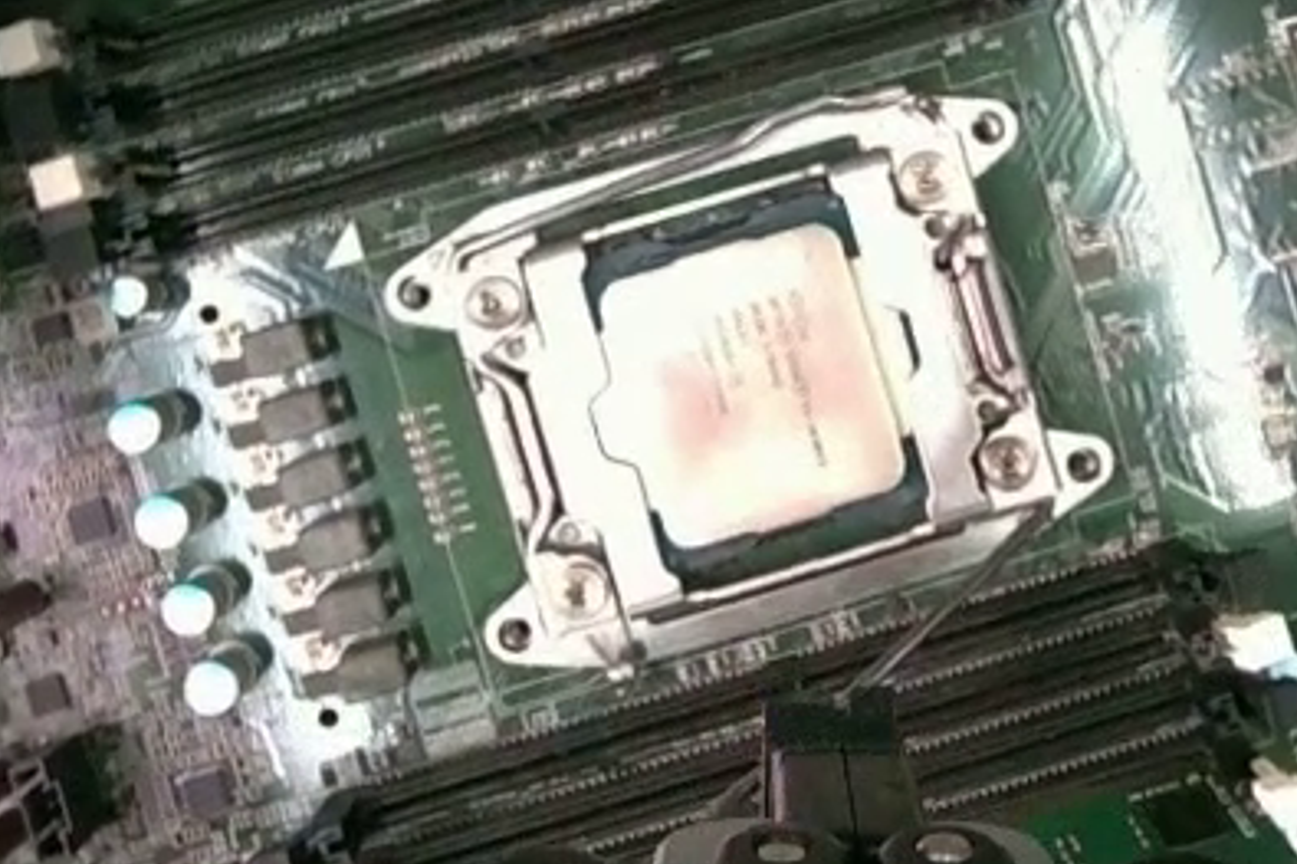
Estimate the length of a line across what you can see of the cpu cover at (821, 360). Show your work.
Actual size ≈ 8.3 cm
Edges: (498, 460), (1009, 302)
Apparent size = √((1009 - 498)² + (460 - 302)²) = 535 px
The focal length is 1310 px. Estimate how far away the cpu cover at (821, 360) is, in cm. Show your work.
Distance = focal length × actual size / apparent size = 1310 × 8.3 / 535 = 20.3 cm
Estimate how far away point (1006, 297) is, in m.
0.205
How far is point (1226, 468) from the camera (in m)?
0.210
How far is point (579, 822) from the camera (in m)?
0.202
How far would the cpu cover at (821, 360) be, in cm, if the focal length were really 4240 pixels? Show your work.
Distance = focal length × actual size / apparent size = 4240 × 8.3 / 535 = 65.8 cm
